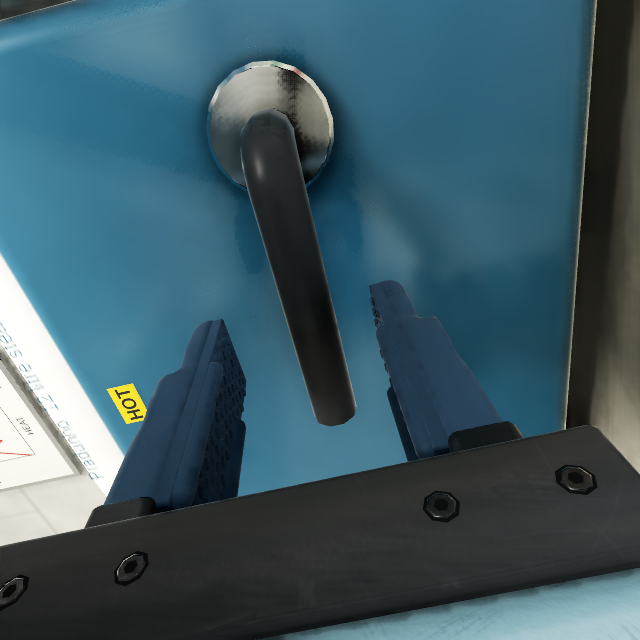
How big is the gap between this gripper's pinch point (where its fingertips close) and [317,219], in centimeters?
5.9

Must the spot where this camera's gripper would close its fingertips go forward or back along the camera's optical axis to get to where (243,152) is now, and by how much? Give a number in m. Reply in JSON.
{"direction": "back", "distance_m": 0.023}

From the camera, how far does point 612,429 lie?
0.857 ft

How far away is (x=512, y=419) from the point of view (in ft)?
0.82

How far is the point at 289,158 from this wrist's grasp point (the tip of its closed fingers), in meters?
0.06

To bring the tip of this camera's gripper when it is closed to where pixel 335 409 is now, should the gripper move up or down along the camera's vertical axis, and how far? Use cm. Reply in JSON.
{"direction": "down", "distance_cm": 2.9}

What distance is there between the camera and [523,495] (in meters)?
0.06

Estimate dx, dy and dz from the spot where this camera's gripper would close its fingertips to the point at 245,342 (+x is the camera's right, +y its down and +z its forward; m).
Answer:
(-0.031, 0.006, 0.061)

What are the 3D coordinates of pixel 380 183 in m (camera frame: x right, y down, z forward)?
(0.025, -0.057, 0.181)

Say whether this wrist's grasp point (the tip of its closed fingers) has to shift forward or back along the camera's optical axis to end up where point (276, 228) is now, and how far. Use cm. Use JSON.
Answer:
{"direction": "back", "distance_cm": 2.0}

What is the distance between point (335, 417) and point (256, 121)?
0.11 meters

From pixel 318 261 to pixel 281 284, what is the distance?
1.5 centimetres

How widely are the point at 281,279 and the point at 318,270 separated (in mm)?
13

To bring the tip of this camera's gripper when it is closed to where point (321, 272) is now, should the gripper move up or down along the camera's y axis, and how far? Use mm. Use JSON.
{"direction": "up", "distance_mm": 21}

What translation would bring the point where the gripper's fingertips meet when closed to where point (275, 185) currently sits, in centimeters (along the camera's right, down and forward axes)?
(-0.8, -4.5, -2.6)

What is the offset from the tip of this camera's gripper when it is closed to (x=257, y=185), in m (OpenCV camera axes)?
(-0.013, -0.045, -0.024)

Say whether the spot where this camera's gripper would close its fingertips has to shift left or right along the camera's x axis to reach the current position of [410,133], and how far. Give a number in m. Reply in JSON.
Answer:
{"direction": "right", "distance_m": 0.041}

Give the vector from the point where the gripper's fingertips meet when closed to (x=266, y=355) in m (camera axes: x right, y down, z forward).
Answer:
(-0.021, 0.012, 0.065)

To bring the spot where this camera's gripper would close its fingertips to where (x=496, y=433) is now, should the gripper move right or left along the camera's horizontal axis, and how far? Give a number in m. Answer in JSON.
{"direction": "right", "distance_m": 0.037}

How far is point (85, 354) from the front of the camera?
0.21 meters
